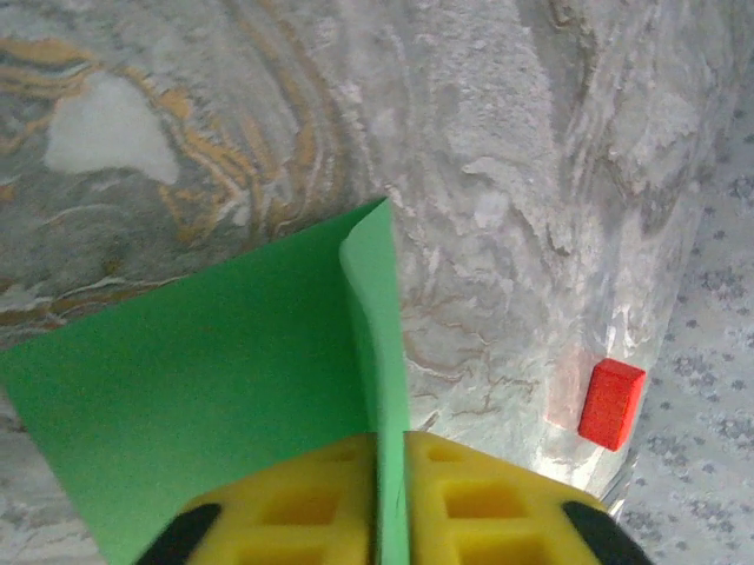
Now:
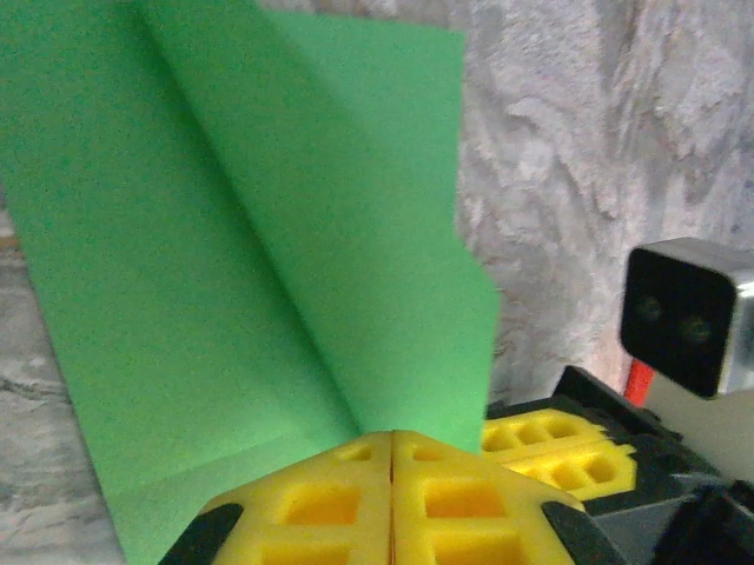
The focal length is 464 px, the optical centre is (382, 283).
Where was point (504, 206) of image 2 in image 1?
[461, 252]
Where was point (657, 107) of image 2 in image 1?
[611, 152]
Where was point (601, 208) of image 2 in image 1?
[556, 246]
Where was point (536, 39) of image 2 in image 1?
[491, 107]
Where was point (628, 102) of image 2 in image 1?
[581, 151]
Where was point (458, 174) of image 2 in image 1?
[417, 228]
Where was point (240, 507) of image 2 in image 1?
on the gripper
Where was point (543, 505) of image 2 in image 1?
on the gripper
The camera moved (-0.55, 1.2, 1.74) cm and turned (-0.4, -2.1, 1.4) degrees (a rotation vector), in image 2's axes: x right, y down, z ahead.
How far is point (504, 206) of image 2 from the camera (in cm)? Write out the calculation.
In image 1: (461, 252)
Lens distortion: small
Corrected for the turn = (461, 252) rotated by (0.4, 2.1, -1.4) degrees = (478, 246)
Shift in y = 246 - 206 = 40 px
Pixels from centre = 246 - 283 = -37 px
Depth = (focal length * move down - pixels from centre * move ahead) / shift = (464 * 1.2 - (-37) * 1.74) / 40 = (556.8 - (-64.38)) / 40 = 621.18 / 40 = 15.5 cm
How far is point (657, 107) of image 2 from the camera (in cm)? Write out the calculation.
In image 1: (611, 152)
Lens distortion: small
Corrected for the turn = (611, 152) rotated by (0.4, 2.1, -1.4) degrees = (630, 140)
Shift in y = 140 - 107 = 33 px
Pixels from centre = 140 - 283 = -143 px
Depth = (focal length * move down - pixels from centre * move ahead) / shift = (464 * 1.2 - (-143) * 1.74) / 33 = (556.8 - (-248.82)) / 33 = 805.62 / 33 = 24.4 cm
